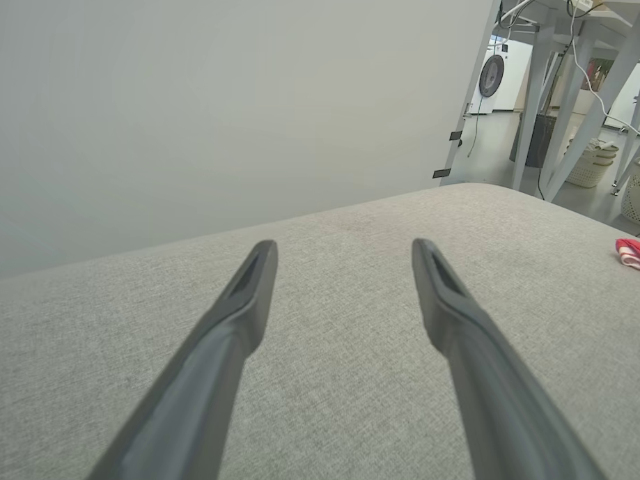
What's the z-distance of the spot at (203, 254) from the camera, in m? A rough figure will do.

0.29 m.

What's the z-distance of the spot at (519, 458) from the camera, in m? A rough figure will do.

0.05 m.

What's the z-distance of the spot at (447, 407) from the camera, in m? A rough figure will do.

0.18 m.

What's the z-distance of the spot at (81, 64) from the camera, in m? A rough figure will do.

0.37 m.

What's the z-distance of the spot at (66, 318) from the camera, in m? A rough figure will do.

0.21 m.

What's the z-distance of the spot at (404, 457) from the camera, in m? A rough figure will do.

0.15 m.

